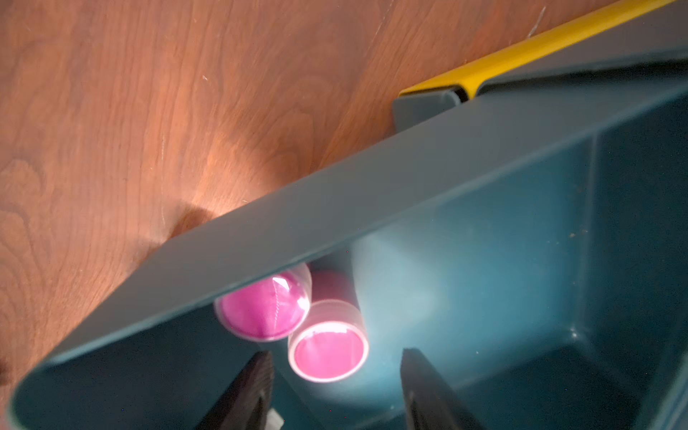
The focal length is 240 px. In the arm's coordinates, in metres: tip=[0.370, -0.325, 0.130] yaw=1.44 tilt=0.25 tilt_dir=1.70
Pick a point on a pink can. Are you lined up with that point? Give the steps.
Pink can: at (328, 350)
Where the gripper would land: (337, 350)
Gap right in the picture: about -0.003 m
Gap up in the picture: about 0.001 m
Picture right, in the arm's axes = (cos(yaw), sin(yaw)) = (cos(1.44), sin(1.44)) = (0.130, 0.991)
Picture up, in the arm's axes = (-sin(yaw), cos(yaw)) = (-0.991, 0.130)
Move = gap right * picture right + gap up * picture up = -0.003 * (0.130, 0.991) + 0.001 * (-0.991, 0.130) = (-0.001, -0.003) m
New position = tip + move = (0.370, -0.325) + (-0.001, -0.003) = (0.369, -0.328) m
Length of the move = sqrt((-0.001)^2 + (-0.003)^2) = 0.003 m
Lined up (within 0.02 m)? 0.003 < 0.02, so yes
